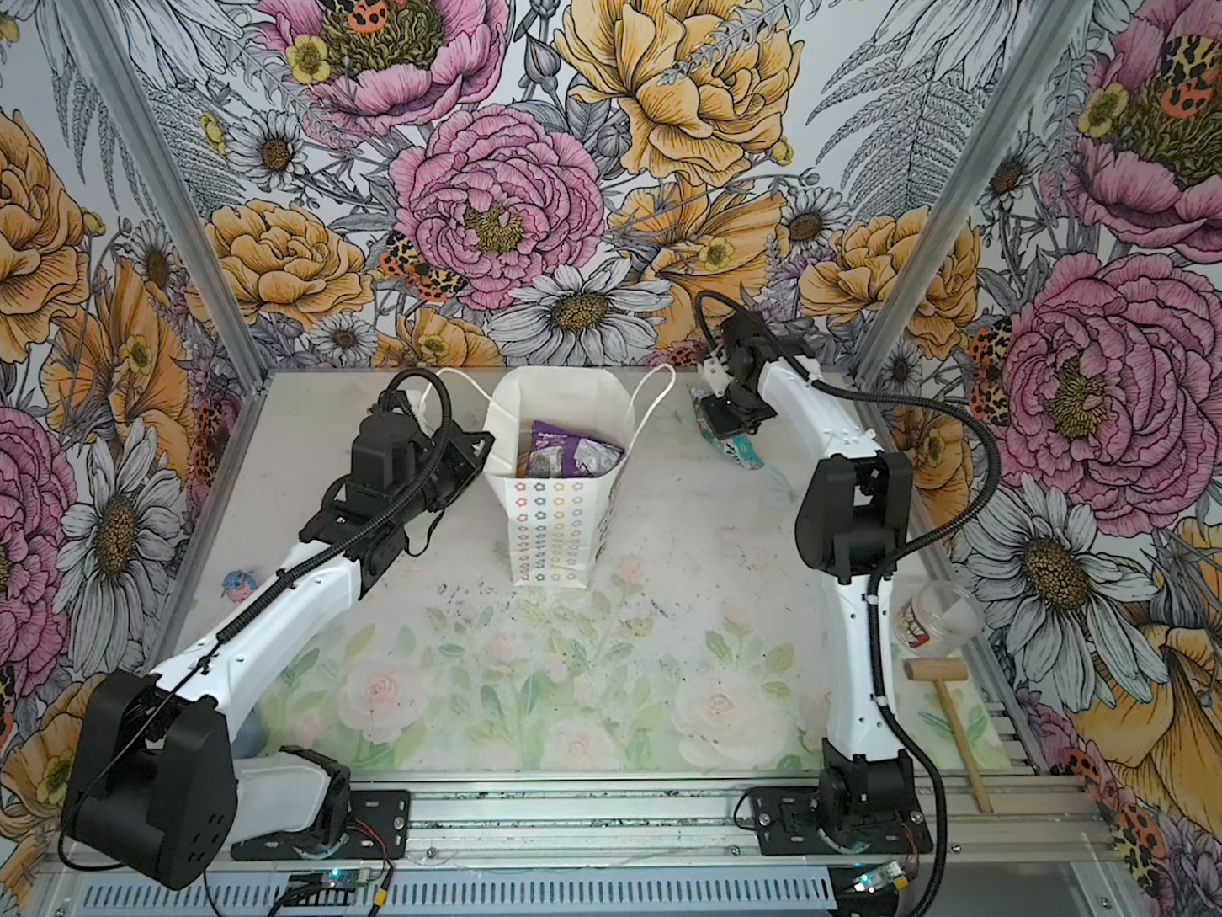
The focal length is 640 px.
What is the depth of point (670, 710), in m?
0.843
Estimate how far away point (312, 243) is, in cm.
106.1
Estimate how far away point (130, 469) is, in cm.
89.6
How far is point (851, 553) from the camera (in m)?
0.652
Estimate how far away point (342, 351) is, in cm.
124.6
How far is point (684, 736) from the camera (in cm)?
82.1
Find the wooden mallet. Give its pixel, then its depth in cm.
(963, 742), 81.1 cm
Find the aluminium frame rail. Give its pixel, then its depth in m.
(592, 819), 0.771 m
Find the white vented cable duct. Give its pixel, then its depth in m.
(707, 893), 0.719 m
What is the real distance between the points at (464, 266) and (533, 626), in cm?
60.0
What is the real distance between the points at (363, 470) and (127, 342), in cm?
51.0
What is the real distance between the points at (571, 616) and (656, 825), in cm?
27.4
